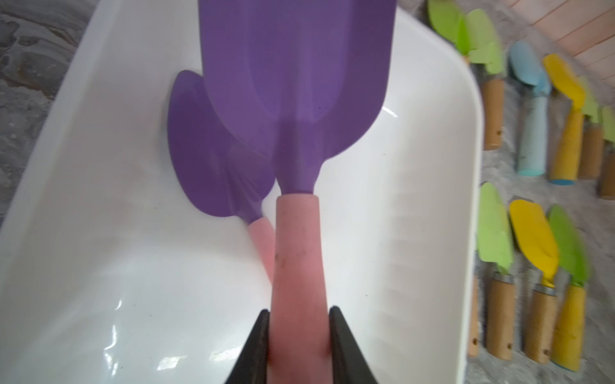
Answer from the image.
From where this photo was taken, how far away is the purple shovel @ 296,84?
=> Roughly 4.0 inches from the viewpoint.
Need depth of the spot at pixel 438,298 from the camera.
=> Roughly 7.0 inches.
How far away does the spot at pixel 200,297 sit from the point where this was shot?
=> Maybe 6.1 inches.
How far off is the spot at pixel 154,221 from whoever took this picture?
=> Maybe 5.8 inches.
